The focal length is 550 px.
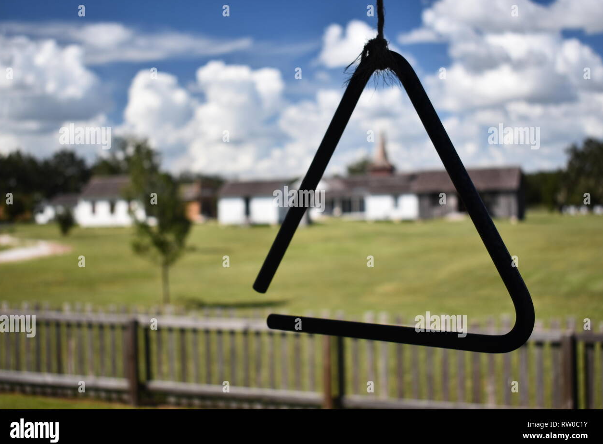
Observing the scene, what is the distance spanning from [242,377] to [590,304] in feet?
24.8

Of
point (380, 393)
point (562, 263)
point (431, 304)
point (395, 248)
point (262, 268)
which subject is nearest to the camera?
point (262, 268)

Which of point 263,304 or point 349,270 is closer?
point 263,304

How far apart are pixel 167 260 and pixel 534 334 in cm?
915

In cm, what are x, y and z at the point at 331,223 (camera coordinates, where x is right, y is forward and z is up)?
(210, 3839, -10)

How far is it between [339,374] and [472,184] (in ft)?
16.4

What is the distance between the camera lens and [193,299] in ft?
48.1

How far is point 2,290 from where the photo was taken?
52.7ft

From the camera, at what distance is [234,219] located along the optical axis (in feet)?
137

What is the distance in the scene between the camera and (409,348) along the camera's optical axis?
652 centimetres

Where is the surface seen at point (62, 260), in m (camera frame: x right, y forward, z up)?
(-9.97, 23.02, -1.59)

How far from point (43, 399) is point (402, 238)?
21.7m

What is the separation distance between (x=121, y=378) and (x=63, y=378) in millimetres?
686

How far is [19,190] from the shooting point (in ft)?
126

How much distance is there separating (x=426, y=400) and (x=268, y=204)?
114 ft

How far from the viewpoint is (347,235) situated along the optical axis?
2903cm

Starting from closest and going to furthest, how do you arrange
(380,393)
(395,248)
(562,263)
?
(380,393)
(562,263)
(395,248)

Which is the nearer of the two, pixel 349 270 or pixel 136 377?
pixel 136 377

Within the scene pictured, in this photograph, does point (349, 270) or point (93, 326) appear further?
point (349, 270)

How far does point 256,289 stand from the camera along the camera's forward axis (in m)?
1.40

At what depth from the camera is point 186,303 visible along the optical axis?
14049mm

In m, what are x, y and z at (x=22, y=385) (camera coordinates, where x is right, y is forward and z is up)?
(-3.51, 6.95, -2.06)

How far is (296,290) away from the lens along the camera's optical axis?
15.5m
